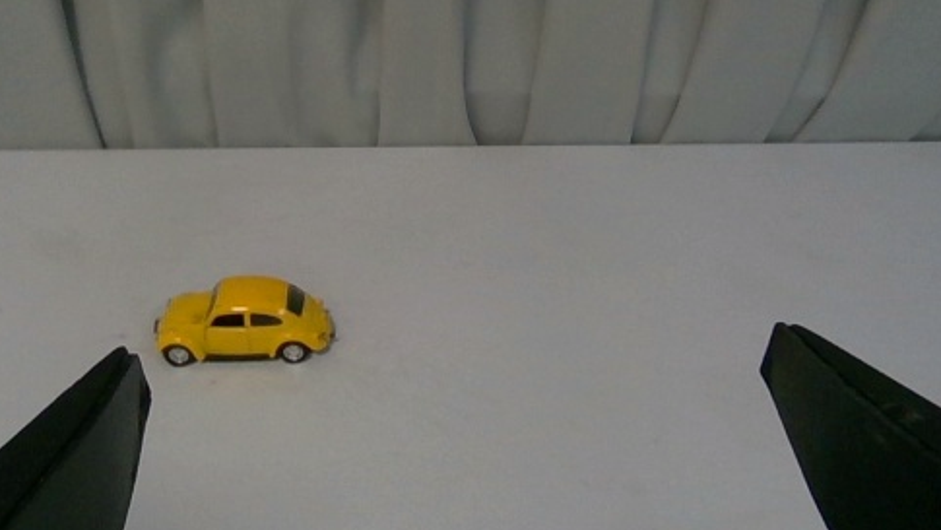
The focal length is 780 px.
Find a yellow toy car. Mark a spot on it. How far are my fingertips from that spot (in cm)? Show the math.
Where the fingertips would meet: pixel (420, 353), depth ≈ 10.0 cm
Yellow toy car: pixel (253, 317), depth ≈ 44.0 cm
Forward = object depth − fingertip depth = 44.0 − 10.0 = 34.0 cm
Right of the fingertips ≈ -6.8 cm
Down from the fingertips ≈ 5.5 cm
Straight-line distance = √(forward² + right² + down²) = √(34.0² + (-6.8)² + 5.5²) = 35.1 cm
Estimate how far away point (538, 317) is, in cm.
50.1
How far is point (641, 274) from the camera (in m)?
0.540
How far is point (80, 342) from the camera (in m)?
0.491
